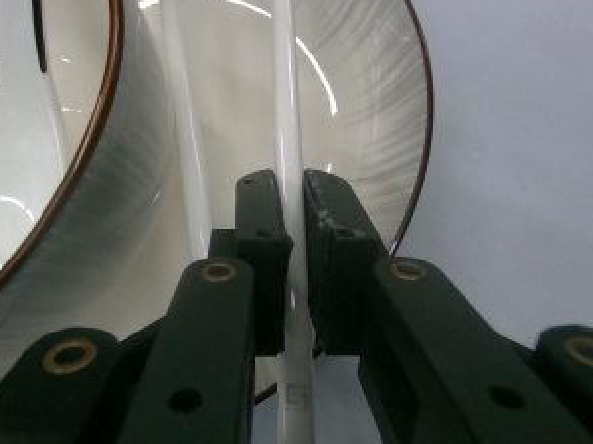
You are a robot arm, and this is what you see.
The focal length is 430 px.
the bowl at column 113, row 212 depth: 78 mm.
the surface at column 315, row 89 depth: 135 mm.
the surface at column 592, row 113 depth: 129 mm.
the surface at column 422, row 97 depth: 110 mm.
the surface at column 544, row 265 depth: 120 mm.
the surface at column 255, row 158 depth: 135 mm.
